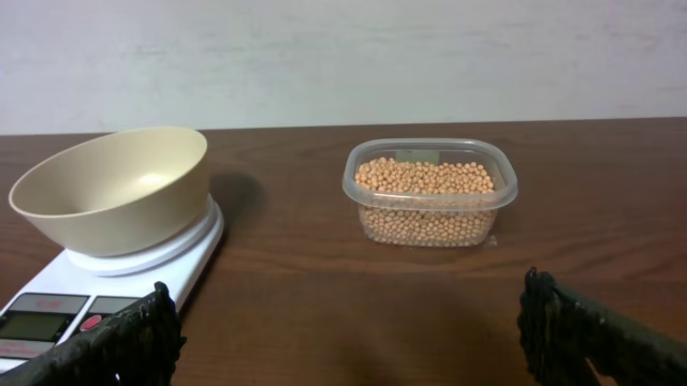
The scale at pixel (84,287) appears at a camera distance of 31 cm.
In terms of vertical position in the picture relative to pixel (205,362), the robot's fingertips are further up.
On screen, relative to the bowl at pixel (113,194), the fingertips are lower.
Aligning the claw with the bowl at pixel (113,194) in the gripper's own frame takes 26 cm to the left and 9 cm down.
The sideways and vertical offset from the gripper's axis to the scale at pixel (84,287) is 23 cm to the left and 14 cm down.
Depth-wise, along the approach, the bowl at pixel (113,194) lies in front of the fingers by 28 cm.
